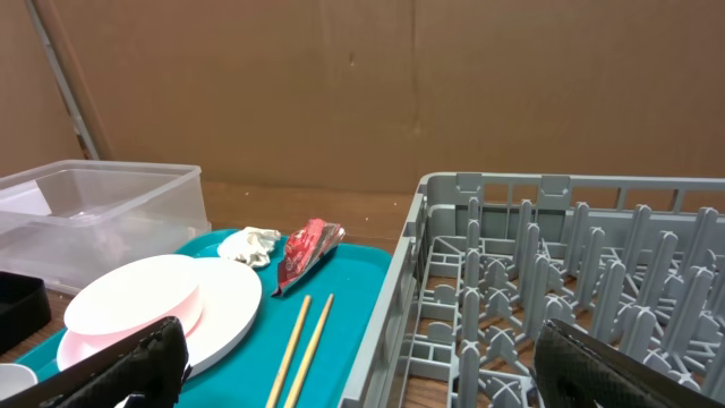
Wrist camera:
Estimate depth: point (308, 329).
about 36 cm
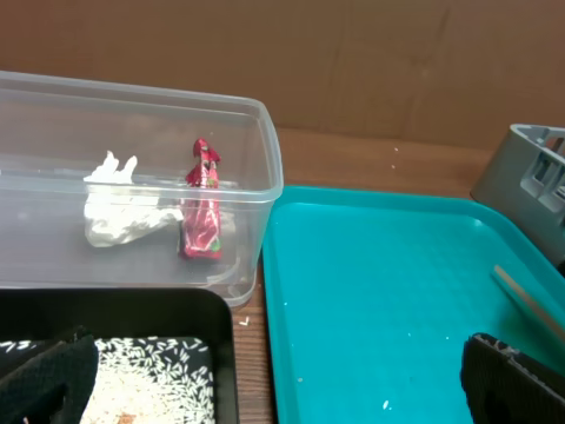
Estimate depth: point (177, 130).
about 39 cm
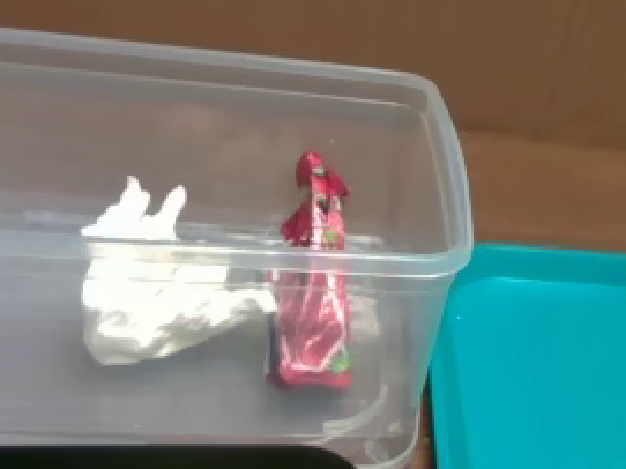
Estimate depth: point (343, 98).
about 40 cm
